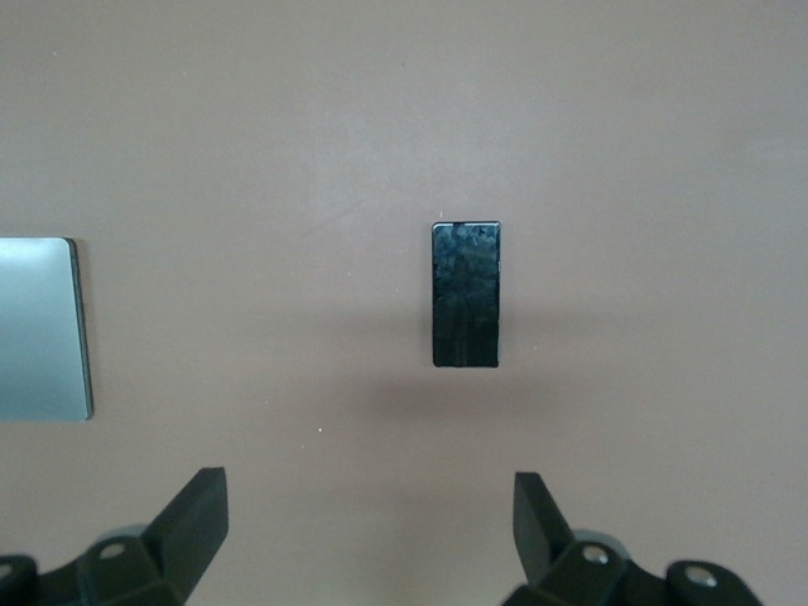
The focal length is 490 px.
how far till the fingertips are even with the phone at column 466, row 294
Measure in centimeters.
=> 36.4
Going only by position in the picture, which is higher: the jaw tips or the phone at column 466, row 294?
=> the phone at column 466, row 294
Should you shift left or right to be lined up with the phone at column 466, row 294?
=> right
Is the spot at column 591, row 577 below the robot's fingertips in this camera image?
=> yes
